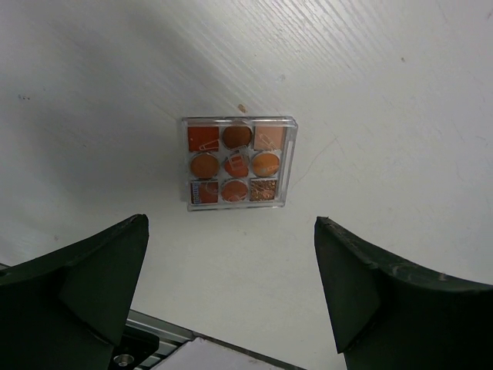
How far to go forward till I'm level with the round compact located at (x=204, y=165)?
That'd be 0.055m.
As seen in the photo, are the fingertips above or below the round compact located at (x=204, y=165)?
In the photo, the fingertips are below the round compact located at (x=204, y=165).
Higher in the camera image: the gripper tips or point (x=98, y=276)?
In the camera image, the gripper tips appear higher than point (x=98, y=276).
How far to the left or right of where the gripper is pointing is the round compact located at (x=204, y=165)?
That's 0.019m to the left.
